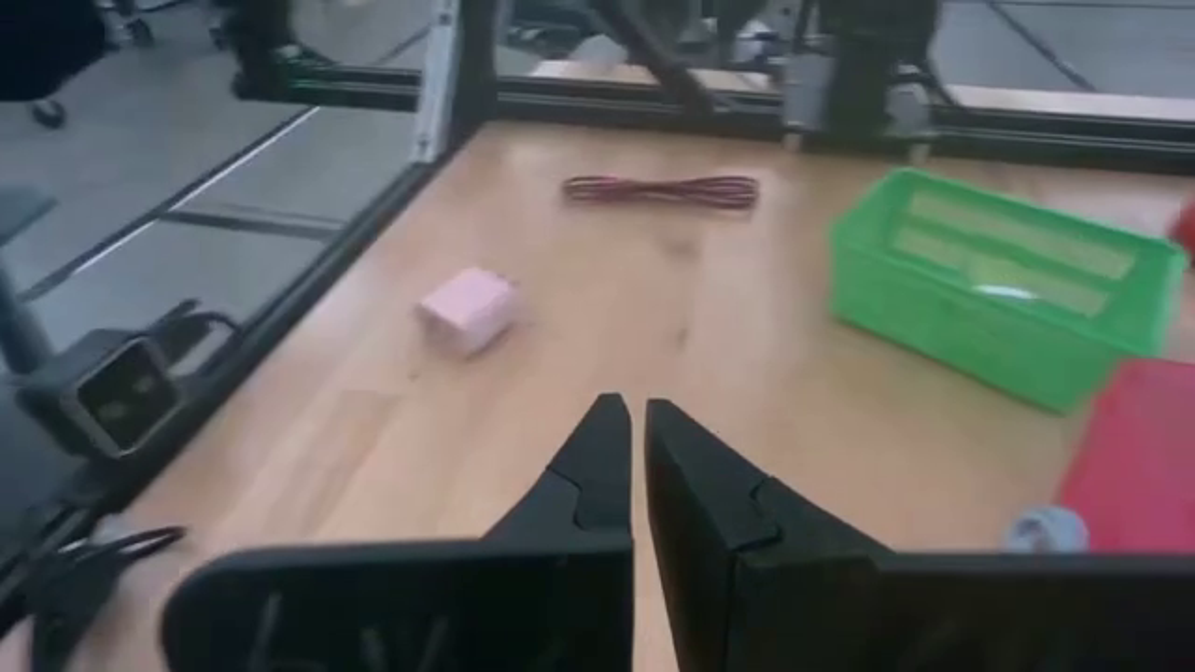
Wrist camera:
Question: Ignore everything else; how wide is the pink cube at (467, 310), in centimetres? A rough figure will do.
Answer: 5

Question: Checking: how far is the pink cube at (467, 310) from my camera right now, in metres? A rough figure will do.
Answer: 0.33

